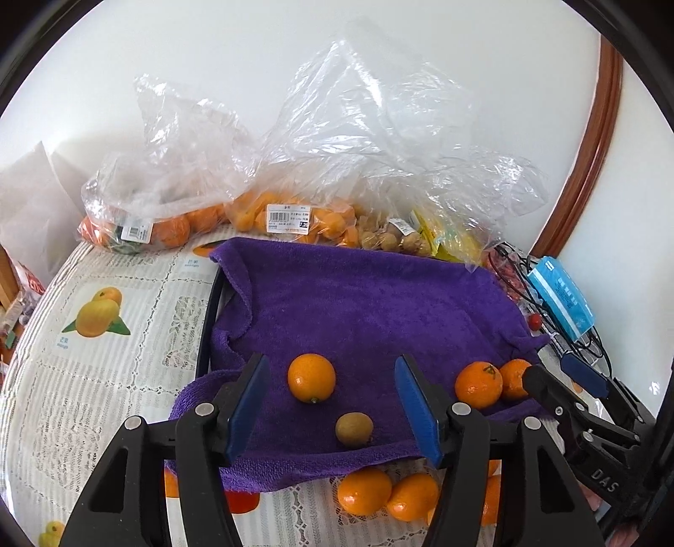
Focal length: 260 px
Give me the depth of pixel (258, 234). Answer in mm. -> Roughly 315mm.
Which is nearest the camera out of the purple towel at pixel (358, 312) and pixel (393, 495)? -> Looks like pixel (393, 495).
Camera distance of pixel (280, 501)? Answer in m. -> I'd estimate 0.120m.
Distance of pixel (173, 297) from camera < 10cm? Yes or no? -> No
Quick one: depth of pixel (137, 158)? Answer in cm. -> Somewhere near 16.6cm.
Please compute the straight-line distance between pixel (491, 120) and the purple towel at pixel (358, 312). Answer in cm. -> roughly 43.7cm
